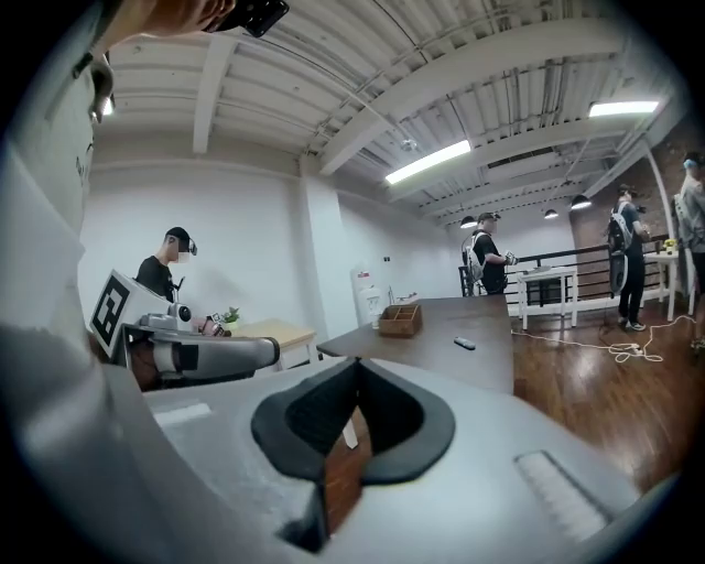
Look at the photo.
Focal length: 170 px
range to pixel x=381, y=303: 2.684 meters.
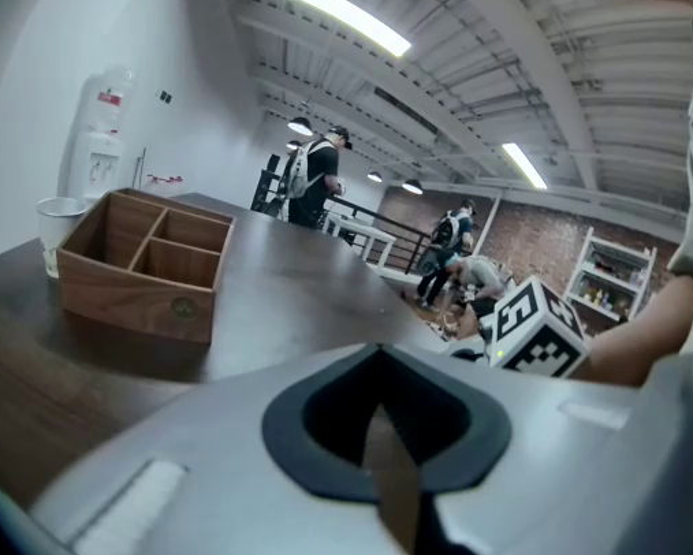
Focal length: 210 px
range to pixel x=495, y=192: 3.509 meters.
